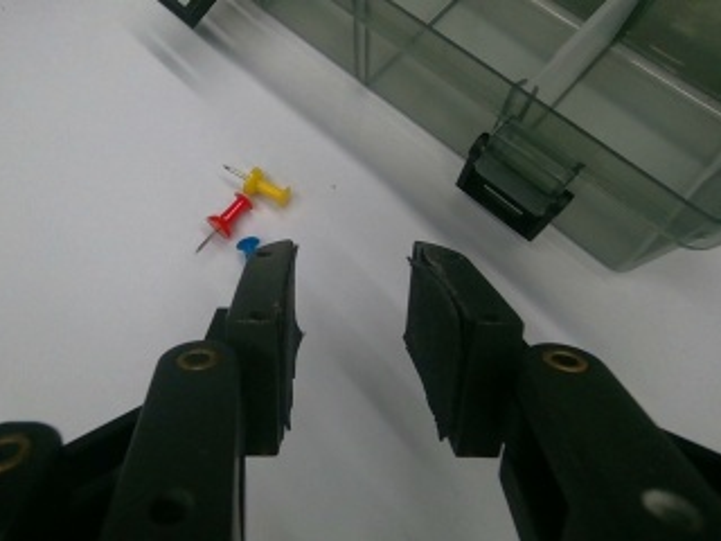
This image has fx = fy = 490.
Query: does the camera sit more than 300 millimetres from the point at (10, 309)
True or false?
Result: False.
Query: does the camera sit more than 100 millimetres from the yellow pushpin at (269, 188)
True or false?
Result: True.
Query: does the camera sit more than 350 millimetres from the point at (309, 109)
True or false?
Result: False.
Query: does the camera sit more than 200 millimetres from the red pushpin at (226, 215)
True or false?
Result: False.
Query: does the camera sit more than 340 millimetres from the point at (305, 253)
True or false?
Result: False.
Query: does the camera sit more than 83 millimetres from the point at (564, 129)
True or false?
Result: True.
